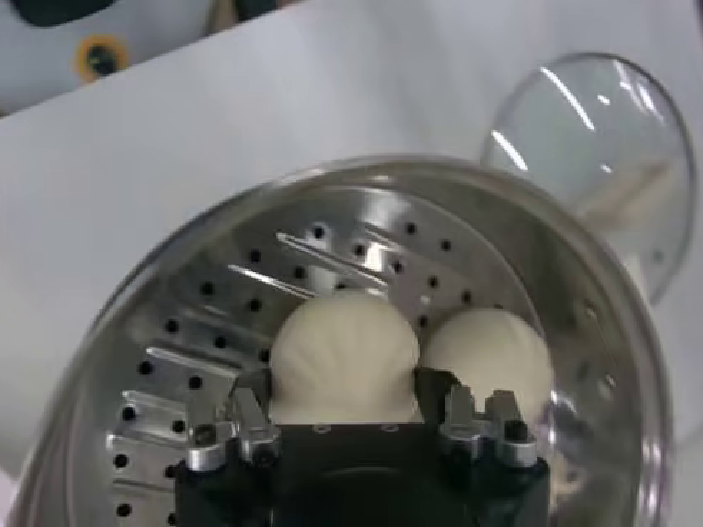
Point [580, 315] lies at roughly 263 mm from the camera.
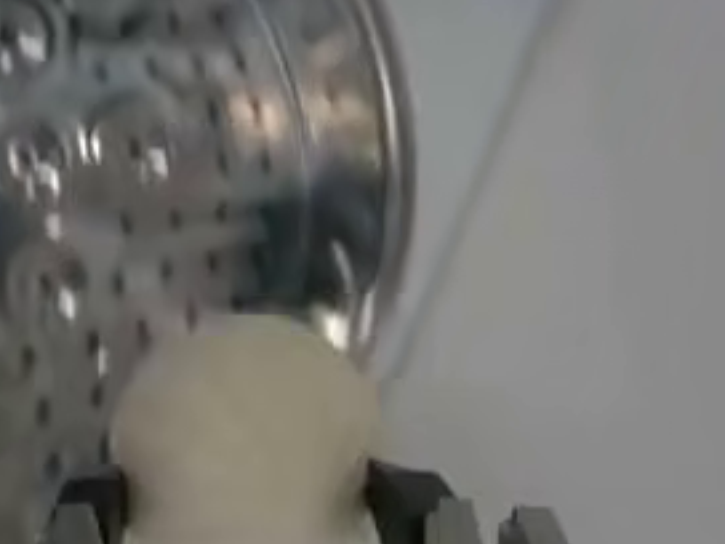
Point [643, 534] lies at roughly 475 mm from the camera.
